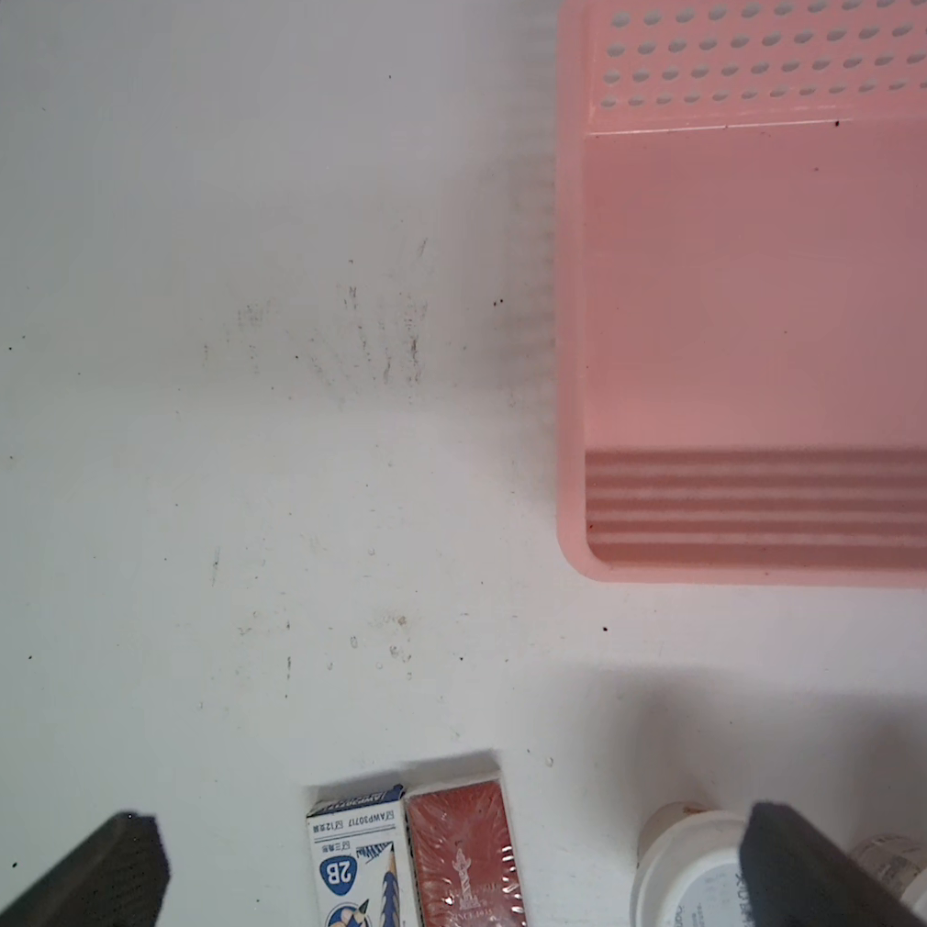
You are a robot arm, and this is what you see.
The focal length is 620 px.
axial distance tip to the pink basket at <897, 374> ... 9.5 inches
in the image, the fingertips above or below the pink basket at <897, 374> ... Below
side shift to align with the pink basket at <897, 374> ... Right: 8.8 inches
